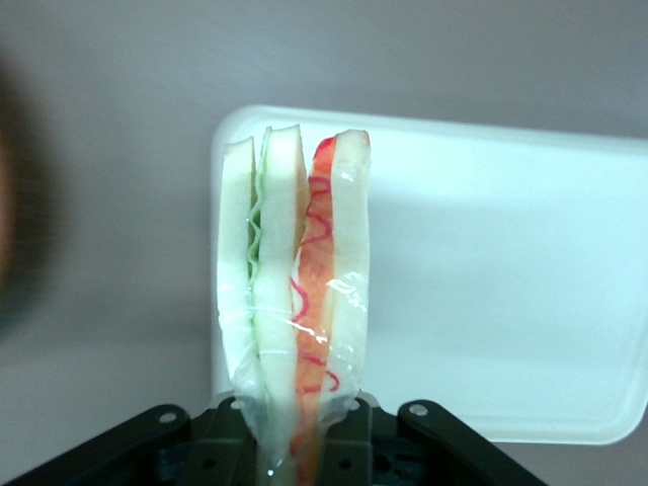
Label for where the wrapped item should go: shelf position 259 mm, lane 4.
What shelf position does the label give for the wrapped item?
259 mm
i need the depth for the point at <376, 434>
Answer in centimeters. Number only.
10.9
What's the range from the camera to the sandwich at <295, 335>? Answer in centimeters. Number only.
10.9
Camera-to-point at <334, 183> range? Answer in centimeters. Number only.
11.7
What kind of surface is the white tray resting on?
It is resting on a plain, smooth grey surface.
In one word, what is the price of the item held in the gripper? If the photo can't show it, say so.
Unknown
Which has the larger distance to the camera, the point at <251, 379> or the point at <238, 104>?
point at <238, 104>
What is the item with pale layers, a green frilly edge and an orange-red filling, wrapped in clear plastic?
a sandwich
